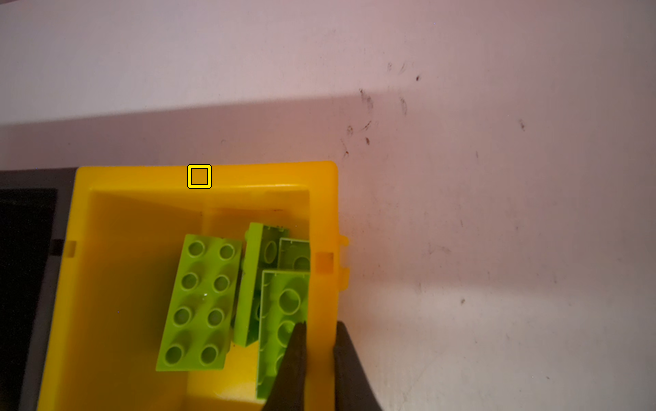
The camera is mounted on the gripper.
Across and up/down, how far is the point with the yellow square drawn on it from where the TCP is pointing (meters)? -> The sideways and vertical offset from the gripper's axis to the point with the yellow square drawn on it is 0.051 m to the left and 0.052 m up.
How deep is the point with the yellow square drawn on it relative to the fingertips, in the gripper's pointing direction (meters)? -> For the fingertips to be even with the point with the yellow square drawn on it, the arm must advance 0.034 m.
